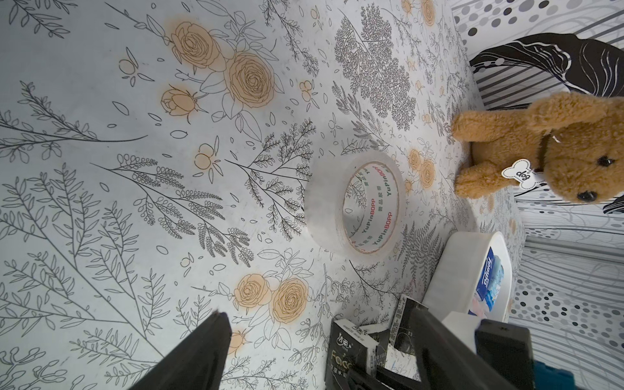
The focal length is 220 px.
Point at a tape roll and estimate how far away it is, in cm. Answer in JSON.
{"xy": [354, 214], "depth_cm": 25.0}
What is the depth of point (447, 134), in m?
0.368
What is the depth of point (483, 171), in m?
0.371
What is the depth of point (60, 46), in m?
0.115
